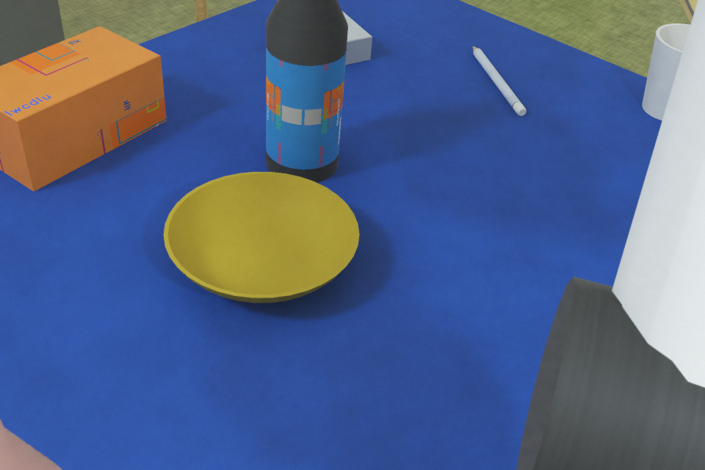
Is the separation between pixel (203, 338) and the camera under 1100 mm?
yes
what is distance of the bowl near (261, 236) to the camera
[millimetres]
I'd say 592 mm.
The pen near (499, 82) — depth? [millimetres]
The camera is 786 mm from the pen near (499, 82).
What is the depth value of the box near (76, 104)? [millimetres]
613 mm from the camera.
